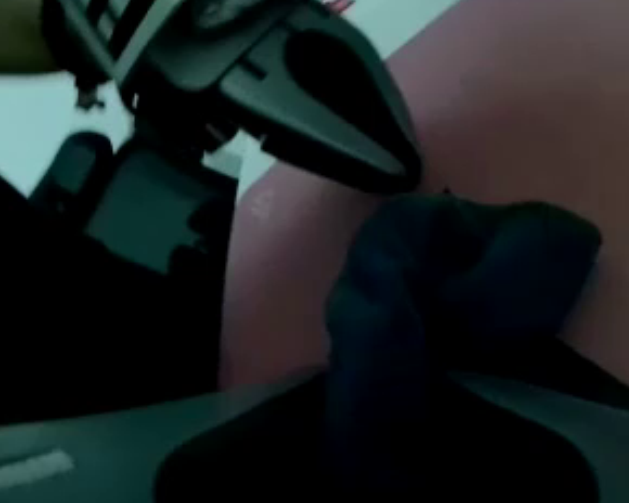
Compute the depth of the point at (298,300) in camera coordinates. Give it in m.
Maybe 0.191 metres.
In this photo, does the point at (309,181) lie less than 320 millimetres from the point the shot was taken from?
yes
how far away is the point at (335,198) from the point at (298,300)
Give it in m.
Best guess: 0.069 metres.
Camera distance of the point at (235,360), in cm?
About 21.2 centimetres.
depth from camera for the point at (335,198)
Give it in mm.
Maybe 211 millimetres.
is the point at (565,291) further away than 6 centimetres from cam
yes
